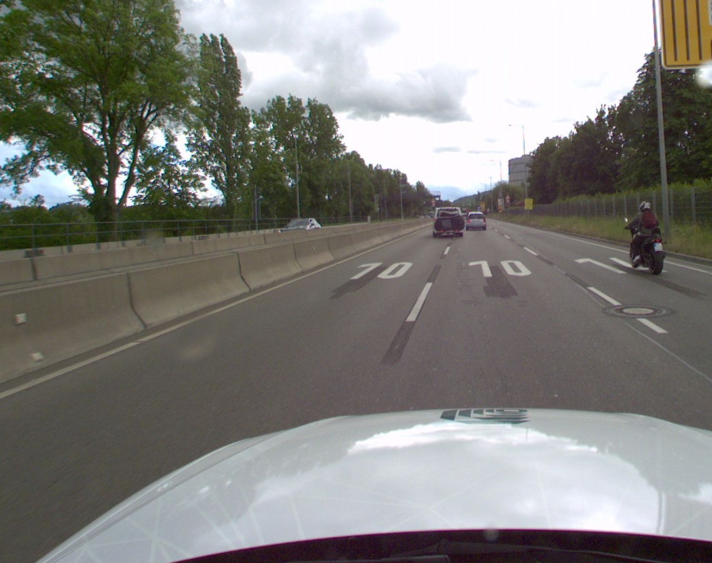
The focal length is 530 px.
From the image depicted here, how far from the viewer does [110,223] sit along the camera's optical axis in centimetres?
3702

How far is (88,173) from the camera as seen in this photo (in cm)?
3536

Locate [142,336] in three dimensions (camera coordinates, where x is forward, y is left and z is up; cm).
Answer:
(777, 260, -64)

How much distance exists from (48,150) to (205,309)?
83.8 ft

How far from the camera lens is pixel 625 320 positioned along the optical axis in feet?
22.1

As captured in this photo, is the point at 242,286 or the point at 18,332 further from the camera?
the point at 242,286

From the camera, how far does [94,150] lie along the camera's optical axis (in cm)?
3462

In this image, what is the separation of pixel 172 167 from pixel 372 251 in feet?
103

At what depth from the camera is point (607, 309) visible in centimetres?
748

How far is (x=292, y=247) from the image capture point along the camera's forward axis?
14.8 meters

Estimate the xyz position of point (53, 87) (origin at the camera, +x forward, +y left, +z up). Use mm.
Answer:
(36399, 17956, 12034)

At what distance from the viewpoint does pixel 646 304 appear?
7.66 meters

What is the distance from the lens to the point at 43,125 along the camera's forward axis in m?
30.5

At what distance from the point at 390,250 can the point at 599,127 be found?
49.4 metres

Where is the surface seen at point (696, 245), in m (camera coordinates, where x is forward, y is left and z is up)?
(14.05, -10.14, 0.95)

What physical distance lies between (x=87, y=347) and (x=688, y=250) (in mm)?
14500

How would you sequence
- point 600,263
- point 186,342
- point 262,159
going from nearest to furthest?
point 186,342, point 600,263, point 262,159

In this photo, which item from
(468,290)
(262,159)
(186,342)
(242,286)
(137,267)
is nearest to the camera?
(186,342)

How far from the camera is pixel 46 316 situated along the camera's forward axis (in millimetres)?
6730

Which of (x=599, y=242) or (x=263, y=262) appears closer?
(x=263, y=262)

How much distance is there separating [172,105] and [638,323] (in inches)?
1223

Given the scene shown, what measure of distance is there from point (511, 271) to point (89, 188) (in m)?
30.0

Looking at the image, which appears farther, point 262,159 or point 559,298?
point 262,159
